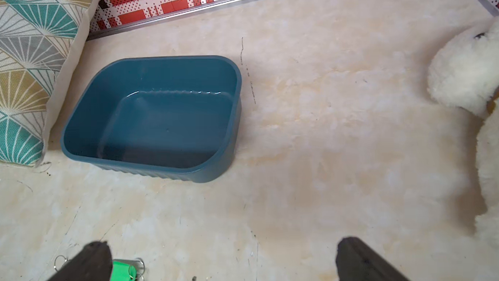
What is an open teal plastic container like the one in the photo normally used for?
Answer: It is normally used for storing or holding small items.
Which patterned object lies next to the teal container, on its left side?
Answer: A cushion with a geometric fan pattern is next to the teal container.
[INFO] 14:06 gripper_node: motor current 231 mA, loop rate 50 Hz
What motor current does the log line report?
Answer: The log line reports a motor current of 231 mA.
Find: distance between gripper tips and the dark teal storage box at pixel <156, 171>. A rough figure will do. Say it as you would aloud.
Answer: one hundred ninety-three millimetres
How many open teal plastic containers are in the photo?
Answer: Just one
